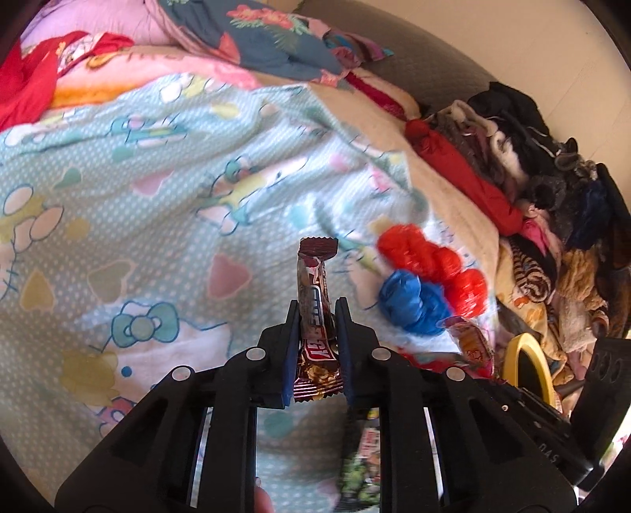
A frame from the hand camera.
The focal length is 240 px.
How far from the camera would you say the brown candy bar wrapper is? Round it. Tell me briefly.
From the lens, the brown candy bar wrapper is about 12 cm away.
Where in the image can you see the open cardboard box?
This photo doesn't show any open cardboard box.
